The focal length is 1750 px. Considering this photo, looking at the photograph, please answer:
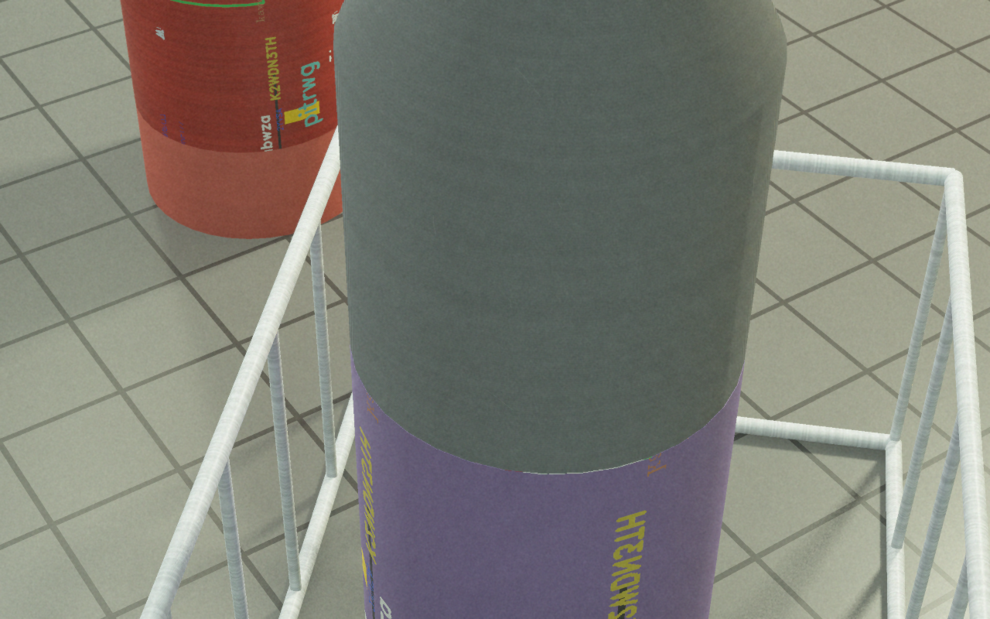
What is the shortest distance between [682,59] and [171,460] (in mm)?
315

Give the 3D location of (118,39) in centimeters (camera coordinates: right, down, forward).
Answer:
(-16.5, -11.9, 77.0)

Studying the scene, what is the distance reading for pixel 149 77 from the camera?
2.075 feet

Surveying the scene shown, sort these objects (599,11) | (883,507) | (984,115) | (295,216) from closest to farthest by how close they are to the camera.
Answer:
(599,11) → (883,507) → (295,216) → (984,115)

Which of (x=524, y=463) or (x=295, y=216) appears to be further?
(x=295, y=216)

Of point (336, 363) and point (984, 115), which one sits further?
point (984, 115)

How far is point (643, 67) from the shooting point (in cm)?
30.6

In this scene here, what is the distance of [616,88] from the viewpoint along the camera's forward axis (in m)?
0.305

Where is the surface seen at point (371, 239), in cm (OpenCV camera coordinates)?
(-2.4, -1.4, 34.3)

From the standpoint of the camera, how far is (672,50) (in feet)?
1.008

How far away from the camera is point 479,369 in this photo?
1.124 feet

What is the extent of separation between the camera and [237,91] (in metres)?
0.620

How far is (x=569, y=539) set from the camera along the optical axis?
37.1cm

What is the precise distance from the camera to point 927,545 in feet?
1.544

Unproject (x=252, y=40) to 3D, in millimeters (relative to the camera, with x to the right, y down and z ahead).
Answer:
(-84, -93, 608)

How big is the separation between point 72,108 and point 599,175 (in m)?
0.466

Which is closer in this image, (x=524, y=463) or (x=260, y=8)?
(x=524, y=463)

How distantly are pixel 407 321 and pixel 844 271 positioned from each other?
342mm

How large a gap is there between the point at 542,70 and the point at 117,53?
494 millimetres

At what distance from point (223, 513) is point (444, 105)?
0.534 feet

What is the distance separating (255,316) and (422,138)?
32.6 cm

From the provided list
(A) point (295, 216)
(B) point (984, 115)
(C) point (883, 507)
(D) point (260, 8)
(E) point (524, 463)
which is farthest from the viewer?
(B) point (984, 115)

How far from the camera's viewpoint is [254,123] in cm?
63.0
